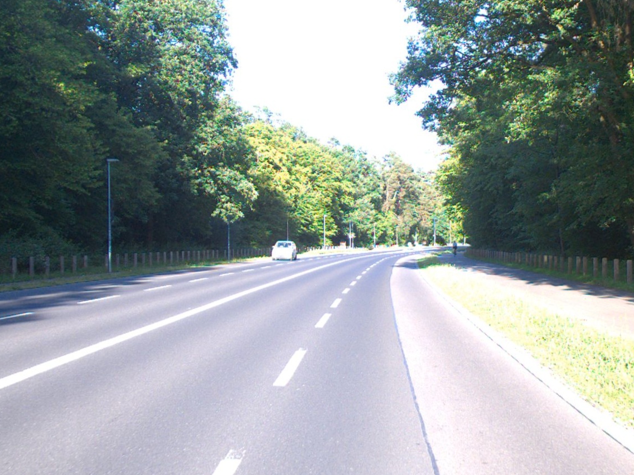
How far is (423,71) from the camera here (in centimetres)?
3573

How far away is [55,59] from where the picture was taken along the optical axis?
1398 inches

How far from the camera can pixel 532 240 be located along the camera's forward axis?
5557 centimetres

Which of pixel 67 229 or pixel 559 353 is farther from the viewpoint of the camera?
pixel 67 229

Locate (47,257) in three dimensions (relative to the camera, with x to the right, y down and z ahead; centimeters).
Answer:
(-1155, 84, 3973)

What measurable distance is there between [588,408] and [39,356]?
7156 mm

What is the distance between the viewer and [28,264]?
3889cm

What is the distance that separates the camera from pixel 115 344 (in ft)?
43.5

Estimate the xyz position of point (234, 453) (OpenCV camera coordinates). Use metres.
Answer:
(-0.60, 1.50, 6.61)

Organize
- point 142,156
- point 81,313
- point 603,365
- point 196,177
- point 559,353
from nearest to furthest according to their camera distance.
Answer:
point 603,365
point 559,353
point 81,313
point 142,156
point 196,177

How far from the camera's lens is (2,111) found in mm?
36237

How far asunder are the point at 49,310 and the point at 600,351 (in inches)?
479

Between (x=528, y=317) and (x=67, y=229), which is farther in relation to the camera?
(x=67, y=229)

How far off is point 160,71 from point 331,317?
42141 millimetres

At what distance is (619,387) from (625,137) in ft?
78.5

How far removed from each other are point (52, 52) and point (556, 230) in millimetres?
29430

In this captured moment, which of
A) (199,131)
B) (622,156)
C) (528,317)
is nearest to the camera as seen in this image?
(528,317)

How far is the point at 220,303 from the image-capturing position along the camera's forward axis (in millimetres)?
21978

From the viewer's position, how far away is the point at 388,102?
36.8m

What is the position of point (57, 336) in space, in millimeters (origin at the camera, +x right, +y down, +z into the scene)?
(-4049, 1473, 14441)

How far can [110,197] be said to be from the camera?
46278 mm

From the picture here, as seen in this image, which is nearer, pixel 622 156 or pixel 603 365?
pixel 603 365

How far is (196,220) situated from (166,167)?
33.9 feet
